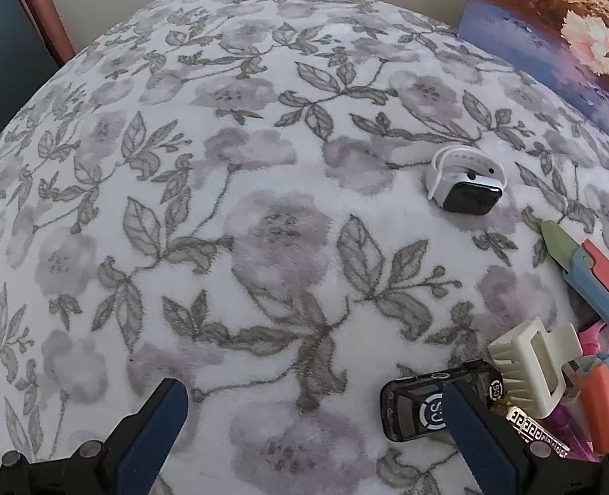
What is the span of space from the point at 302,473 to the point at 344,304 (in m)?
0.098

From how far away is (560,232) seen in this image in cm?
18.2

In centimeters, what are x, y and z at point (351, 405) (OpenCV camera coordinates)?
(2.5, 8.3, 15.3)

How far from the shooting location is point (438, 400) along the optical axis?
0.419ft

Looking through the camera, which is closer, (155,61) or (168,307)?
(168,307)

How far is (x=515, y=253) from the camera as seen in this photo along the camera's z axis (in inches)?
7.33

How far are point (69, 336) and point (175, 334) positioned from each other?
0.290 feet

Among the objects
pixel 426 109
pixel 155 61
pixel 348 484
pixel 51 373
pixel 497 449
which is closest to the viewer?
pixel 497 449

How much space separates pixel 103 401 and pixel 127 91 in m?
0.298

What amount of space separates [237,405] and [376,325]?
0.292 ft

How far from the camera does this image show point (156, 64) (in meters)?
0.294

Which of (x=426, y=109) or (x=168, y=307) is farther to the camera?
(x=426, y=109)

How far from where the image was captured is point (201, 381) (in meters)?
0.160

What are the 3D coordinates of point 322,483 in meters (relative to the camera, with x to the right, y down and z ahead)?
(0.009, 0.123, 0.135)

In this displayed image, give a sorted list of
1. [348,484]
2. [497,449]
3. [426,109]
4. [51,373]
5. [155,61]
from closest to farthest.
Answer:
[497,449] < [348,484] < [51,373] < [426,109] < [155,61]

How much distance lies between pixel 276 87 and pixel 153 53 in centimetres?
19.7

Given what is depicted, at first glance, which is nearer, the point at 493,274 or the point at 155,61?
the point at 493,274

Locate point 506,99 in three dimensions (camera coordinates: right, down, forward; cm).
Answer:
(20.3, -16.1, 25.6)

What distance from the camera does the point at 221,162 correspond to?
0.724 feet

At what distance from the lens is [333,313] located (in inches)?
6.84

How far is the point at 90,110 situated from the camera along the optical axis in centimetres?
27.2

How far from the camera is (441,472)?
0.133 m
